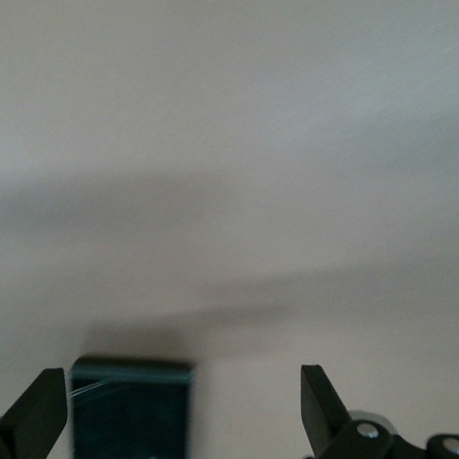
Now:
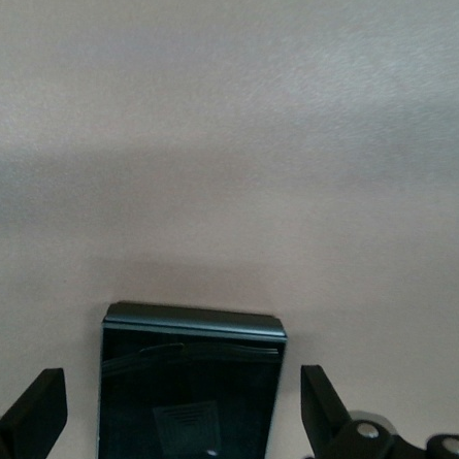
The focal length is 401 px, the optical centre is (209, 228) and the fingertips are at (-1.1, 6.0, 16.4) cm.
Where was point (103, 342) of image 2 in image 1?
[72, 383]
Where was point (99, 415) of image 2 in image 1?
[73, 432]
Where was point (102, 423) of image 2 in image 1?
[75, 438]
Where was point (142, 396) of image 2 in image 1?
[101, 421]
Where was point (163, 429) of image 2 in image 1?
[116, 445]
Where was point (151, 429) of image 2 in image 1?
[108, 444]
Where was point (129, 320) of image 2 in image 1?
[91, 371]
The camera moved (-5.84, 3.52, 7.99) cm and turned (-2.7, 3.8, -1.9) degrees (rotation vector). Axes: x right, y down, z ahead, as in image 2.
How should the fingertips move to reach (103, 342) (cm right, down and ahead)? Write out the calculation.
Same point in image 1: (72, 383)
Lens distortion: small
Corrected for the turn = (72, 383) rotated by (2.7, -3.8, 1.9) degrees = (39, 360)
Parallax in x = 39 − 103 = -64 px
Pixels from centre = 39 − 209 = -170 px
Depth = (focal length × move right − pixels from centre × move ahead) / parallax = (401 × (-5.84) − (-170) × 7.99) / (-64) = (-2341.84 − (-1358.3)) / (-64) = -983.54 / (-64) = 15.4 cm
Right of the camera = (x − centre x) × depth / focal length = (103 − 209) × 15.4 / 401 = -4.1 cm
Down from the camera = (y − centre y) × depth / focal length = (342 − 228) × 15.4 / 401 = 4.4 cm
From the fingertips = (right, down, depth) − fingertips = (-4.1, 4.4, 15.4) − (-1.1, 6.0, 16.4) = (-3.0, -1.6, -1.0) cm
Would closing now pinch that exact spot? maybe
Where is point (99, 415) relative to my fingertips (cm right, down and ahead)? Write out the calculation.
Same point in image 1: (73, 432)
Lens distortion: small
Corrected for the turn = (73, 432) rotated by (2.7, -3.8, 1.9) degrees = (40, 409)
Parallax in x = 40 − 99 = -59 px
Pixels from centre = 40 − 209 = -169 px
Depth = (focal length × move right − pixels from centre × move ahead) / parallax = (401 × (-5.84) − (-169) × 7.99) / (-59) = (-2341.84 − (-1350.31)) / (-59) = -991.53 / (-59) = 16.8 cm
Right of the camera = (x − centre x) × depth / focal length = (99 − 209) × 16.8 / 401 = -4.6 cm
Down from the camera = (y − centre y) × depth / focal length = (415 − 228) × 16.8 / 401 = 7.8 cm
From the fingertips = (right, down, depth) − fingertips = (-4.6, 7.8, 16.8) − (-1.1, 6.0, 16.4) = (-3.5, 1.8, 0.4) cm
Would closing now pinch that exact spot? no
